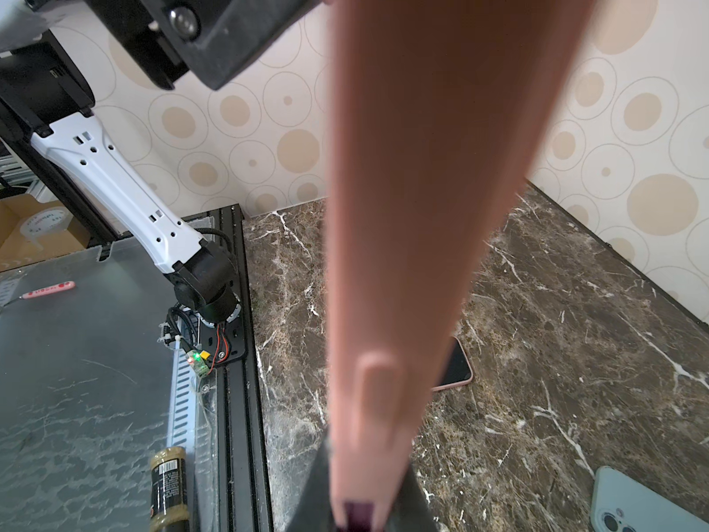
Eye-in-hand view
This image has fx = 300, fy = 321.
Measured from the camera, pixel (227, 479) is 38.9 cm away.
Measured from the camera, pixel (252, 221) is 72.1 cm away.
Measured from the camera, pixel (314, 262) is 62.1 cm away.
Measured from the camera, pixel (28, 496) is 39.5 cm away.
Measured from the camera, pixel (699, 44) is 42.7 cm away.
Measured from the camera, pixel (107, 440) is 42.9 cm away.
